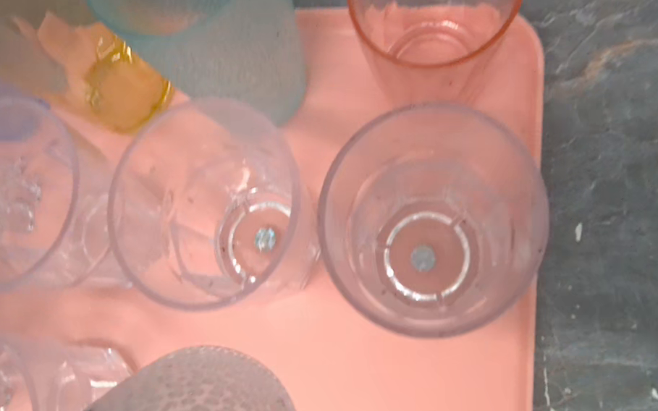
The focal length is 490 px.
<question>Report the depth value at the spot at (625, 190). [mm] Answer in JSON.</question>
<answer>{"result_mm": 257}</answer>
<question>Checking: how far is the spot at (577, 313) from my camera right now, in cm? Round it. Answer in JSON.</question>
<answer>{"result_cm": 25}</answer>
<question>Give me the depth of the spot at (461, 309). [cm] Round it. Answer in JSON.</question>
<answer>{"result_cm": 25}</answer>
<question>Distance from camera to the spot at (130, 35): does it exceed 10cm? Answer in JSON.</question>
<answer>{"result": true}</answer>
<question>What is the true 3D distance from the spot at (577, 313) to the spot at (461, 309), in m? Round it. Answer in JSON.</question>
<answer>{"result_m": 0.06}</answer>
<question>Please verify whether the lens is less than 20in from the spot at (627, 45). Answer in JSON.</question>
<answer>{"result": true}</answer>
